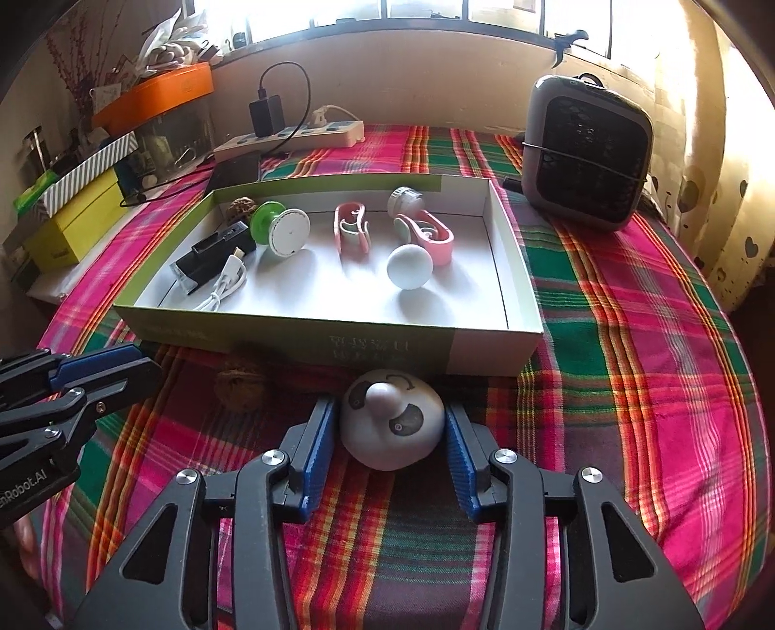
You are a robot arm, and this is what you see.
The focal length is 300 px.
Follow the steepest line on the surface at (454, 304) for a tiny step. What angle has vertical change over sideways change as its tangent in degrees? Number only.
2
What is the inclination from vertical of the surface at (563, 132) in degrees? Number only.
6
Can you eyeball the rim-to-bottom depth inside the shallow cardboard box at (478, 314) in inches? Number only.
1.4
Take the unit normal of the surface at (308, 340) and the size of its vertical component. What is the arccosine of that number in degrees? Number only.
89
